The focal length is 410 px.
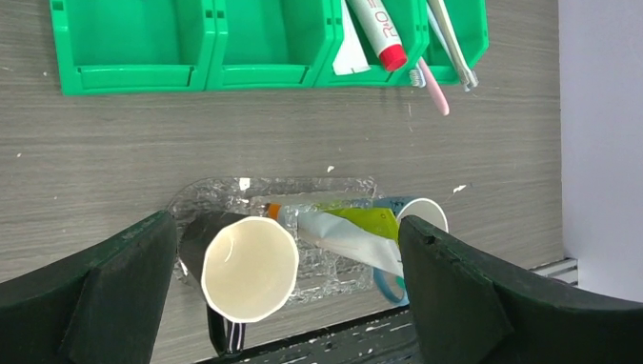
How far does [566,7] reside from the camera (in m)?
0.769

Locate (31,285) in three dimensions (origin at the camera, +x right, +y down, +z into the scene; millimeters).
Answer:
(-57, 21, 78)

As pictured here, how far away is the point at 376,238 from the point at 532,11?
1.984ft

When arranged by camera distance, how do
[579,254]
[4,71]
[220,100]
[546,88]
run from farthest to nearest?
[579,254]
[546,88]
[220,100]
[4,71]

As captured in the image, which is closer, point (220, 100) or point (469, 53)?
point (220, 100)

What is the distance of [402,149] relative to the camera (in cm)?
56.5

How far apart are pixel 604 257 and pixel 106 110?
0.835m

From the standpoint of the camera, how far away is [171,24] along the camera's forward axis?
0.391 m

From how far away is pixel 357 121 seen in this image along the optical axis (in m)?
0.522

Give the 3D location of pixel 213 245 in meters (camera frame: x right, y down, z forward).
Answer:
(-0.083, 0.048, 0.312)

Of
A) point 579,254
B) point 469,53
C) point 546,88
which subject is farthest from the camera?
point 579,254

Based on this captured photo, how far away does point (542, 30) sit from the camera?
2.423 ft

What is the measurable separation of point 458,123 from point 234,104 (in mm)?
353

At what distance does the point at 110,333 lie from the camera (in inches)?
3.66

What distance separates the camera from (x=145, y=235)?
11.6 centimetres

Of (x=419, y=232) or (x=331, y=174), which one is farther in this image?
(x=331, y=174)

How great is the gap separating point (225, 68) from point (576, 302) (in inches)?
14.00

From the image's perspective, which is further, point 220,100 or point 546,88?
point 546,88

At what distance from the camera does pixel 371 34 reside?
0.471 metres

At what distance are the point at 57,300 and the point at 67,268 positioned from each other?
1.9 centimetres

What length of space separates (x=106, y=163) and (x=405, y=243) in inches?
12.57

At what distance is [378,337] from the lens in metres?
0.549

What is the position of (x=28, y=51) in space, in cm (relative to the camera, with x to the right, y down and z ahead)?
(-25.0, -11.1, 32.8)
